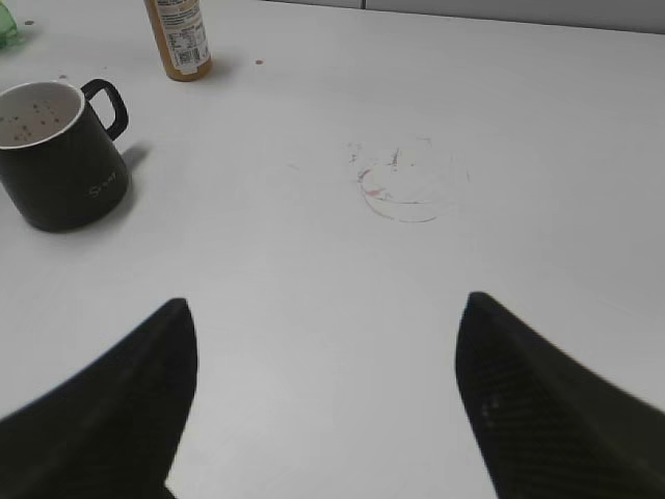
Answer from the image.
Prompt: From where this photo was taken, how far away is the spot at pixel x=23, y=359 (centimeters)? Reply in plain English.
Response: The distance between the camera and the spot at pixel x=23, y=359 comes out to 34.5 centimeters.

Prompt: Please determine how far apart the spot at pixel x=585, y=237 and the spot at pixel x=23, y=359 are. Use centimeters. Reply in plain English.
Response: As the crow flies, the spot at pixel x=585, y=237 to the spot at pixel x=23, y=359 is 41.7 centimeters.

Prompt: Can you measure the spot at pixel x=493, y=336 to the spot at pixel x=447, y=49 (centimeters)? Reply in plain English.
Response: Taking depth into account, the spot at pixel x=493, y=336 and the spot at pixel x=447, y=49 are 53.3 centimeters apart.

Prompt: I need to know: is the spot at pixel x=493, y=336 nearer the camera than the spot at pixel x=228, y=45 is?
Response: yes

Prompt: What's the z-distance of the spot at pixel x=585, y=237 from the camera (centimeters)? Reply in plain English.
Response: The spot at pixel x=585, y=237 appears at a camera distance of 40.2 centimeters.

